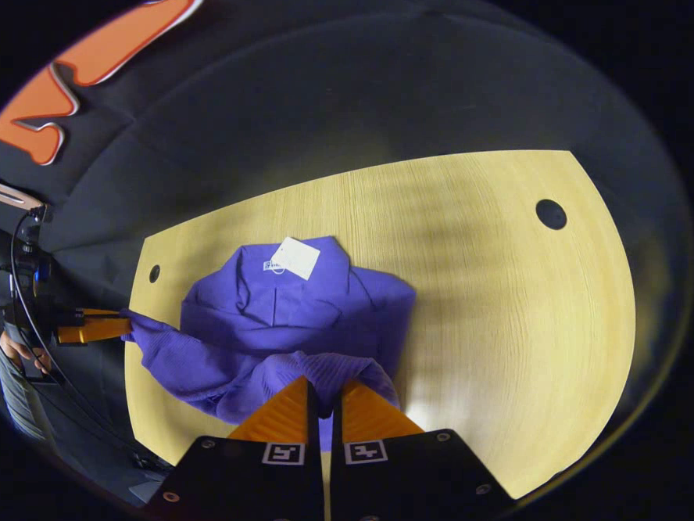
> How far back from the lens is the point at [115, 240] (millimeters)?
It's about 506 millimeters away.
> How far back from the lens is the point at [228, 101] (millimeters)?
It's about 188 millimeters away.
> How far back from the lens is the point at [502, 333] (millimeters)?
It's about 247 millimeters away.
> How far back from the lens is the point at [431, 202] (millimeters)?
It's about 341 millimeters away.
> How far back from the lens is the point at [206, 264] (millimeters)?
It's about 438 millimeters away.
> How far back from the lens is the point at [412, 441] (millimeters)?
It's about 64 millimeters away.
